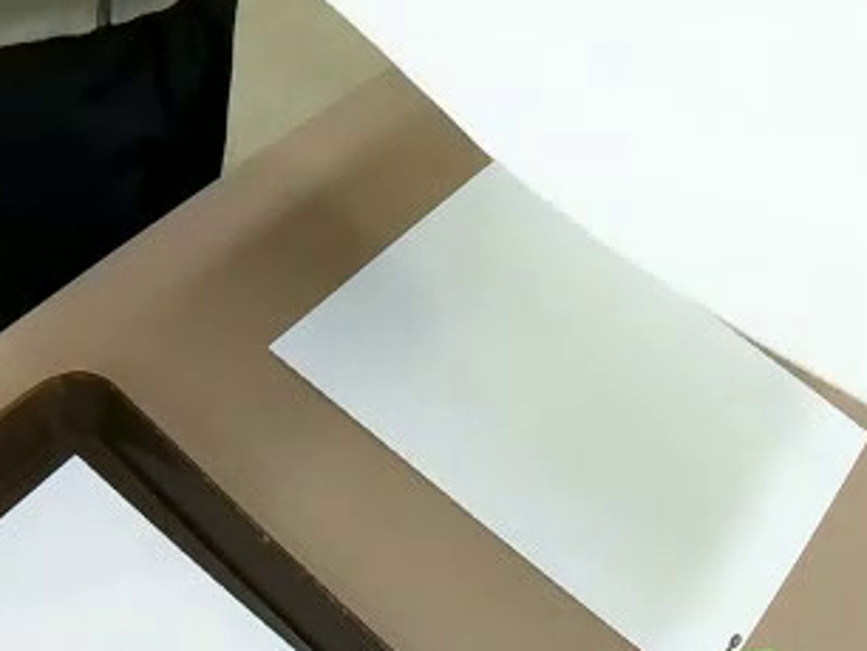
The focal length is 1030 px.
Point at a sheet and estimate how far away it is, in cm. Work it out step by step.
Position in the image: (604, 423)
Edge pixels: (386, 250), (788, 568)
Size in the image = √((788 - 386)² + (568 - 250)²) = 513 px
True size ≈ 29.3 cm
Depth = focal length × true size / size in the image = 1030 × 29.3 / 513 = 58.8 cm
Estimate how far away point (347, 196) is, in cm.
62.2
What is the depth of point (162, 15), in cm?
64.8
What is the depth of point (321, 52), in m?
2.031
